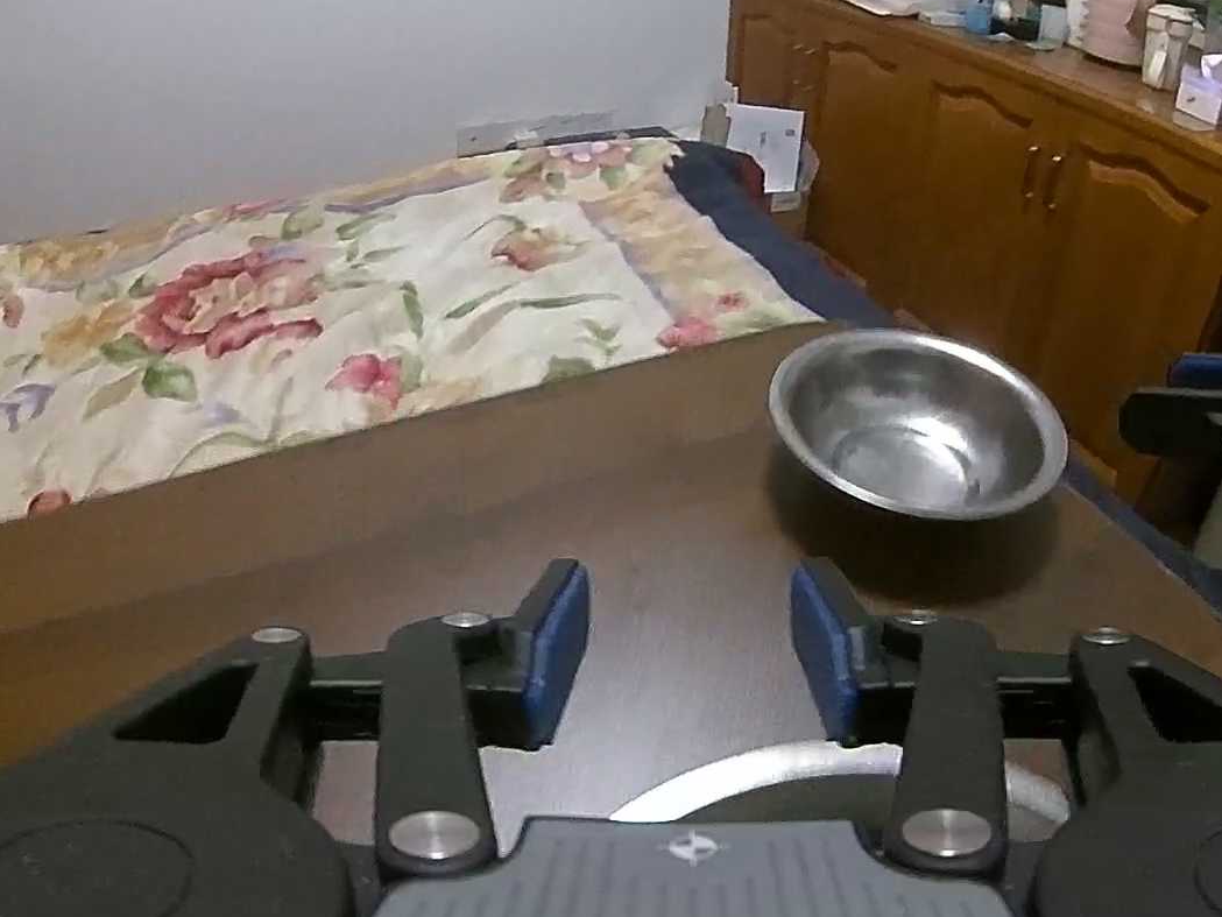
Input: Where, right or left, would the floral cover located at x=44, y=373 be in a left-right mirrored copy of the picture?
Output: right
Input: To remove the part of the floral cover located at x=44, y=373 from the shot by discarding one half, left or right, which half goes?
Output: left
